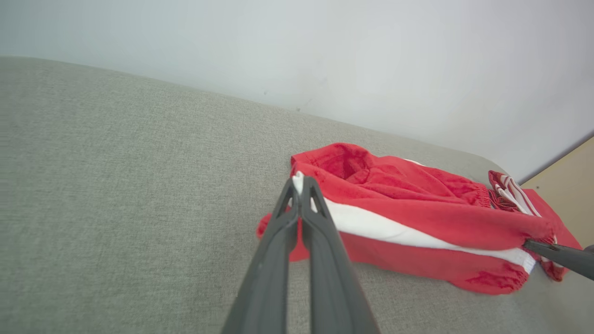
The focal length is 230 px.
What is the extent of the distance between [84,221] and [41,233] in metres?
0.022

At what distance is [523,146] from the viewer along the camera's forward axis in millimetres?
824

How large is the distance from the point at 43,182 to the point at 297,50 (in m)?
0.412

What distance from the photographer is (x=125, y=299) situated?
12.4 centimetres

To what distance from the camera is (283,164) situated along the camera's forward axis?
24.3 centimetres

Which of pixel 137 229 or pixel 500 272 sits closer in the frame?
pixel 137 229

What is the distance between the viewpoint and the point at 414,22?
0.439m

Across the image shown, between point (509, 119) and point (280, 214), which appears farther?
point (509, 119)

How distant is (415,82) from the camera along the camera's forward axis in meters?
0.544

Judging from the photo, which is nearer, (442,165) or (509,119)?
(442,165)

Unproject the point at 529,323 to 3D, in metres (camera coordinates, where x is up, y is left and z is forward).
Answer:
(-0.181, -0.259, 0.227)

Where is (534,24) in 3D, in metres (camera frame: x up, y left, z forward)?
(0.314, -0.556, 0.482)

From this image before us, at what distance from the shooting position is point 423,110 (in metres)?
0.612

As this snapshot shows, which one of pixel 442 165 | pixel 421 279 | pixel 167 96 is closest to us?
pixel 421 279

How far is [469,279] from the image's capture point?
215mm

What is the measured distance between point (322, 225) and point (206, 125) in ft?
0.689

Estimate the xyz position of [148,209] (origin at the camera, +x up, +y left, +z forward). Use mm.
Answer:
(-36, 105, 161)

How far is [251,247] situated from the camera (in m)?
0.169

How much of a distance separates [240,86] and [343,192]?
0.375 metres

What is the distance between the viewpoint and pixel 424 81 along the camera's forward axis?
0.546 metres

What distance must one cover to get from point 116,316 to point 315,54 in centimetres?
46.8

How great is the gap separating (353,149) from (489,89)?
2.043 ft

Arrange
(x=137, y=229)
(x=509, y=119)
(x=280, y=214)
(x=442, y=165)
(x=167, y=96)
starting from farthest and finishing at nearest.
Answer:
(x=509, y=119) → (x=442, y=165) → (x=167, y=96) → (x=137, y=229) → (x=280, y=214)
